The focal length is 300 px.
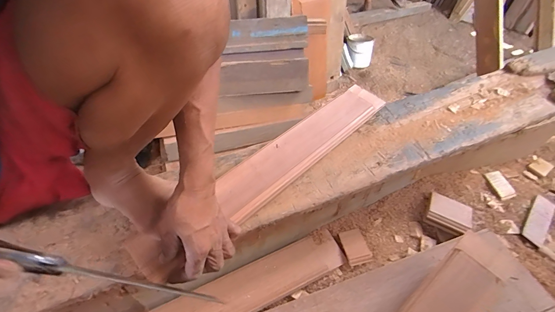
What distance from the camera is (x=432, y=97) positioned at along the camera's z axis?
2.435 ft

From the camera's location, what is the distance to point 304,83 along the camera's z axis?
1280 millimetres

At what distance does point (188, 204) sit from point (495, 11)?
179.0cm

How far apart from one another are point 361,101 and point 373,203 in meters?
0.25

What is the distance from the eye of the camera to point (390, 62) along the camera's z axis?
2192 mm

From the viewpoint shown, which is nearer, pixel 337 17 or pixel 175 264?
pixel 175 264

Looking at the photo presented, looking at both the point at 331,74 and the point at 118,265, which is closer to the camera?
the point at 118,265

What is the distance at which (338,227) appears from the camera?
709 mm

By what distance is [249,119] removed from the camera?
1360mm

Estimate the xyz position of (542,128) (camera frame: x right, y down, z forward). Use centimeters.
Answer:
(71.2, -7.4, 79.5)

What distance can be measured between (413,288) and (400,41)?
228.8 centimetres

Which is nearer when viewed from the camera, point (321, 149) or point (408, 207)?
point (321, 149)

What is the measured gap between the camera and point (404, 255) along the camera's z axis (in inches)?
25.30

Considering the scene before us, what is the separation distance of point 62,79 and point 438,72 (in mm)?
2340

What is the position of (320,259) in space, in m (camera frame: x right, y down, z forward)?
(0.093, 0.221, 0.649)

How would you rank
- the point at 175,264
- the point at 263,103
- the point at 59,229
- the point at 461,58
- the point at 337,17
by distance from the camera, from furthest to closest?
the point at 461,58 → the point at 337,17 → the point at 263,103 → the point at 59,229 → the point at 175,264

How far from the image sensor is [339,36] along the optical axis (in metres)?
1.67

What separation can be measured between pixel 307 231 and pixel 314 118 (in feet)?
0.84

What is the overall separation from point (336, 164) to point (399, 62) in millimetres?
1909

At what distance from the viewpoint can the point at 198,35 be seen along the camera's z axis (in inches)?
8.80

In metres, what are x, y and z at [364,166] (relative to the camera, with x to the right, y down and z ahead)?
(0.175, 0.021, 0.601)

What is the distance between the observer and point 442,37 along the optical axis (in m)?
2.47

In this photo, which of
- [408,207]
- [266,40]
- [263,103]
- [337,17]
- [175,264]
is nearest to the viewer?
[175,264]
